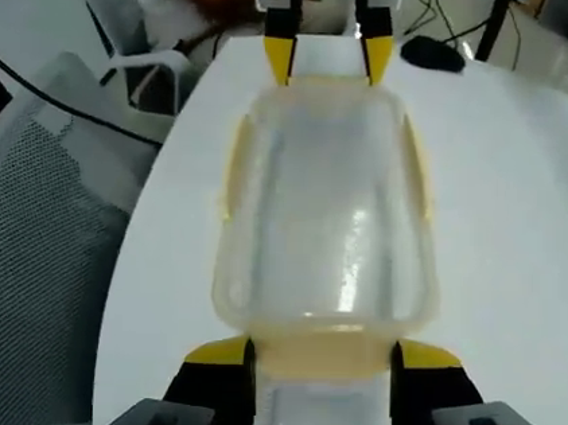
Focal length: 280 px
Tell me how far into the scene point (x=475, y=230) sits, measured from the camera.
Maybe 0.214 m.

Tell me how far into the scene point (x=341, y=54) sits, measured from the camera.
Maybe 0.356 m.

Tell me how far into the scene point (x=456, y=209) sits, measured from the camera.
Maybe 0.226 m.

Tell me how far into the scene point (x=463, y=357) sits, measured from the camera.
Maybe 0.167 m.

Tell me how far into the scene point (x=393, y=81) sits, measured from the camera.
Maybe 0.318 m.

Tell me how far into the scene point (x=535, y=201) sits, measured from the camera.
Maybe 0.217 m.

